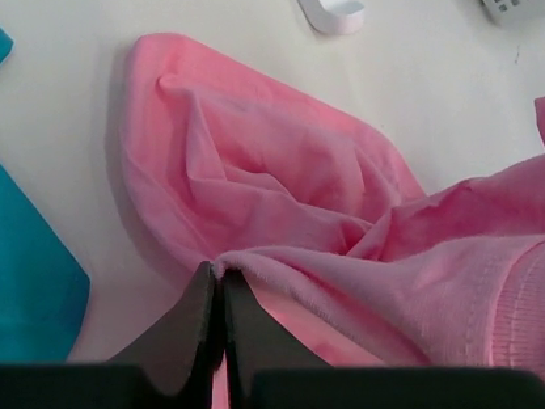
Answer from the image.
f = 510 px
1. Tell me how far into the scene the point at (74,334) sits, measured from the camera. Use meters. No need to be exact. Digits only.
0.24
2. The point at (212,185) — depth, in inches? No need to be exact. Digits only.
11
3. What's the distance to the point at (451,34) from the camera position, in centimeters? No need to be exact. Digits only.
47
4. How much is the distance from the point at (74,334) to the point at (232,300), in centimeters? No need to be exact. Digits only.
16
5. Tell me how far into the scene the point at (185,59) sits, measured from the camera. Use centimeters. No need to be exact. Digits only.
30
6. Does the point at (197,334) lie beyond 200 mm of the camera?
No
